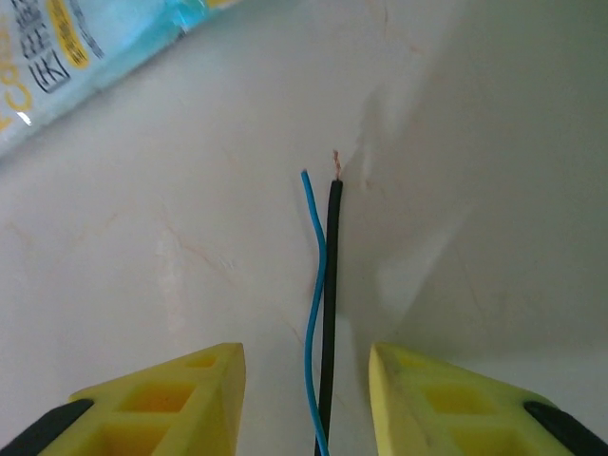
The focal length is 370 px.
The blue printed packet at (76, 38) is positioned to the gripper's left.
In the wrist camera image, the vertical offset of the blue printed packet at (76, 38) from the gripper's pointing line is seventy-three millimetres up.
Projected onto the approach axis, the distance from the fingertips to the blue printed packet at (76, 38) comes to fifty-three millimetres.
